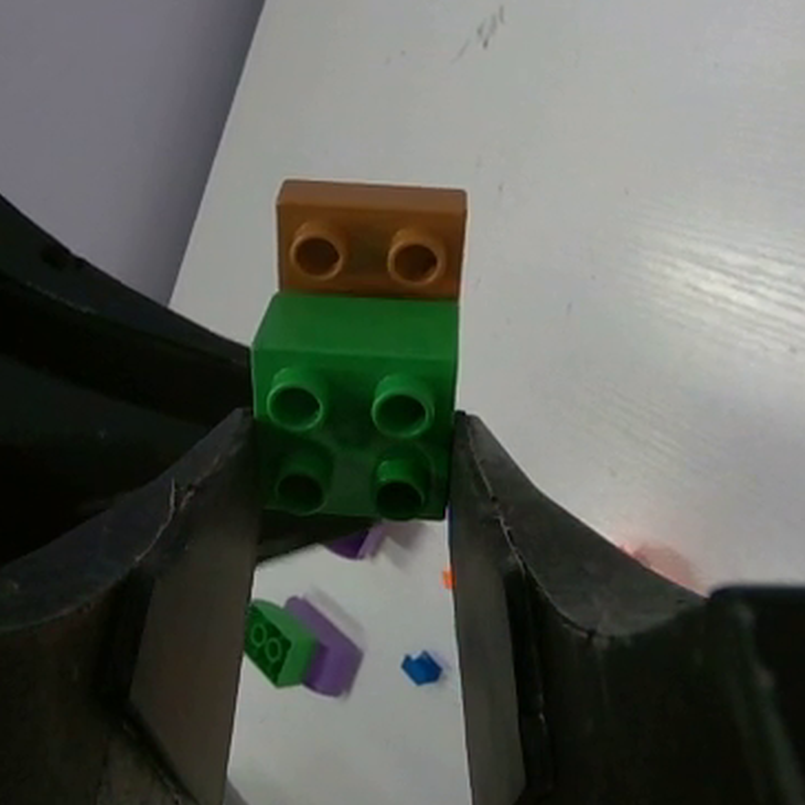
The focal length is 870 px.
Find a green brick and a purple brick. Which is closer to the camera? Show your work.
Green brick: pixel (351, 371), depth ≈ 13.2 cm
Purple brick: pixel (331, 673), depth ≈ 51.6 cm
Depths: 13.2 < 51.6
Answer: green brick
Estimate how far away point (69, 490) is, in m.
0.161
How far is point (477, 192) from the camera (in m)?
0.508
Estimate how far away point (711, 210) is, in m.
0.406
